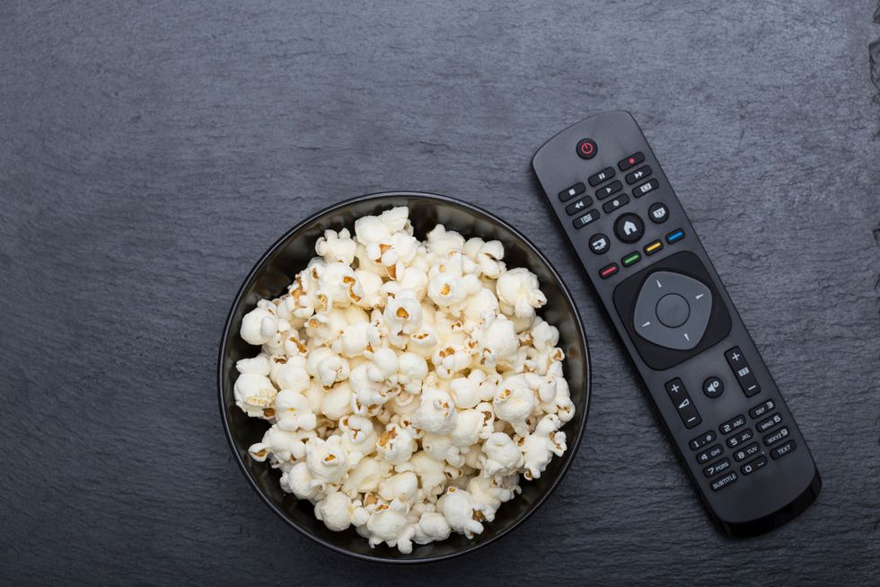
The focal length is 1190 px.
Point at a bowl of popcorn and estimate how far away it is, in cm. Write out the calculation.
Pixel: (404, 378)
Edges: (234, 303), (574, 451)
Span in pixels = sqrt((574 - 234)^2 + (451 - 303)^2) = 371 px
Physical span ≈ 15.5 cm
Distance from the camera = focal length * physical span / span in pixels = 1190 * 15.5 / 371 = 49.7 cm
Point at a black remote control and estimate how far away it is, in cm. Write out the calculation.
Pixel: (679, 324)
Edges: (575, 126), (779, 525)
Span in pixels = sqrt((779 - 575)^2 + (525 - 126)^2) = 448 px
Physical span ≈ 20.6 cm
Distance from the camera = focal length * physical span / span in pixels = 1190 * 20.6 / 448 = 54.7 cm
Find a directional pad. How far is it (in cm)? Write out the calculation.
Pixel: (672, 310)
Edges: (664, 369), (680, 252)
Span in pixels = sqrt((680 - 664)^2 + (369 - 252)^2) = 118 px
Physical span ≈ 5.5 cm
Distance from the camera = focal length * physical span / span in pixels = 1190 * 5.5 / 118 = 55.5 cm
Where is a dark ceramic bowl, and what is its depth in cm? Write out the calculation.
Pixel: (422, 221)
Edges: (231, 445), (562, 283)
Span in pixels = sqrt((562 - 231)^2 + (445 - 283)^2) = 369 px
Physical span ≈ 16.0 cm
Distance from the camera = focal length * physical span / span in pixels = 1190 * 16.0 / 369 = 51.6 cm
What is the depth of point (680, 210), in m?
0.55
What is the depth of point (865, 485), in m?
0.56
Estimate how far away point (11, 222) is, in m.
0.58
